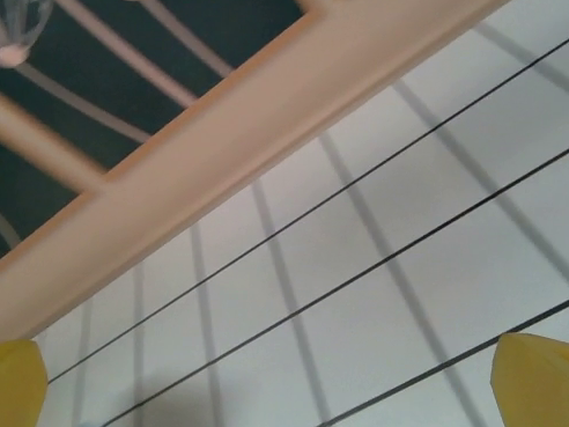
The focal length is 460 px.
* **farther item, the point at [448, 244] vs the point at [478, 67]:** the point at [478, 67]
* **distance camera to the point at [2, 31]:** 41.9cm
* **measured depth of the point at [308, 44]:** 50.2cm
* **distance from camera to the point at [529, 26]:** 44.7cm
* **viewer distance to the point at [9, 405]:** 8.1cm
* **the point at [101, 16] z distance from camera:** 43.3cm
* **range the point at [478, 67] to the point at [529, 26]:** 6.0cm
